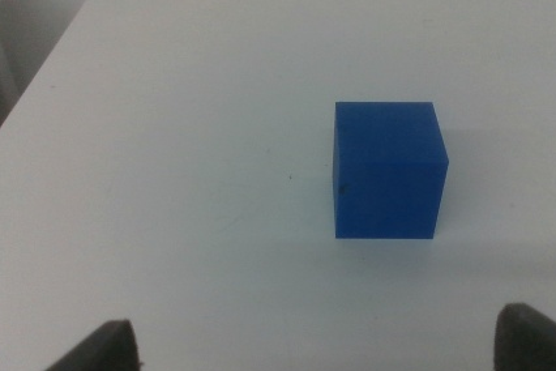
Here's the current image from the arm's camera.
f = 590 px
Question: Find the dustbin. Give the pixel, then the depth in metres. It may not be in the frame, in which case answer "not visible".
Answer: not visible

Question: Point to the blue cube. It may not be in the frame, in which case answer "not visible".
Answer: column 389, row 169

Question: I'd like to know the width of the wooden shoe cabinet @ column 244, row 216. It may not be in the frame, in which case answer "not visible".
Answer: not visible

